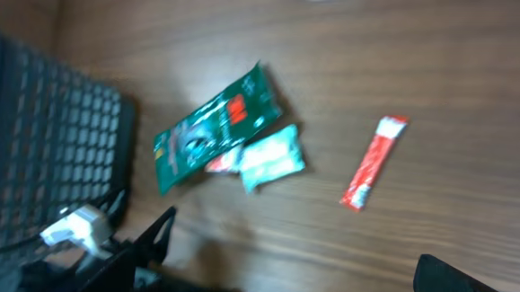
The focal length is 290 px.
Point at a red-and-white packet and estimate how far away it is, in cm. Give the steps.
Position in the image: (393, 122)
Endpoints: (349, 206), (396, 116)
Apparent size = √((396 - 349)² + (206 - 116)²) = 102 px
Physical size ≈ 15.8 cm
Distance from the camera = focal length × physical size / apparent size = 290 × 15.8 / 102 = 44.9 cm
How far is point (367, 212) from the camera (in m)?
0.449
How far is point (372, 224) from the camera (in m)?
0.445
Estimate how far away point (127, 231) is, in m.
0.646
